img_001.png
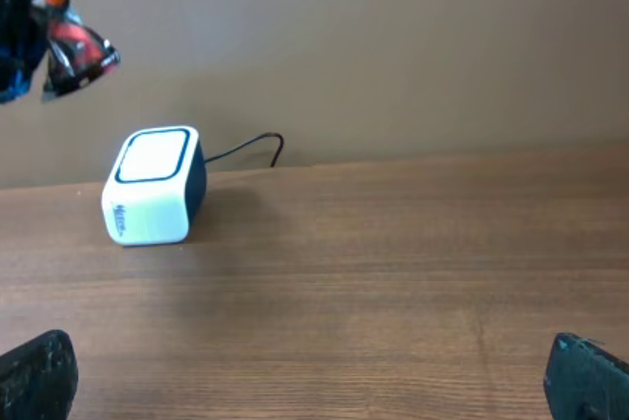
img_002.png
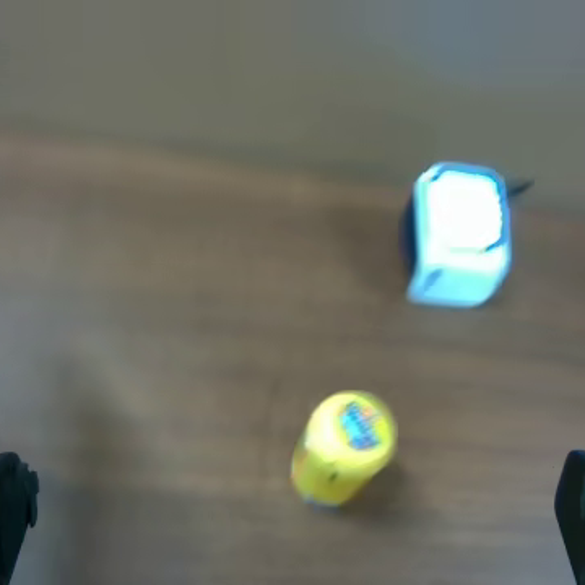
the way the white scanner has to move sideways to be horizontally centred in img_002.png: left.
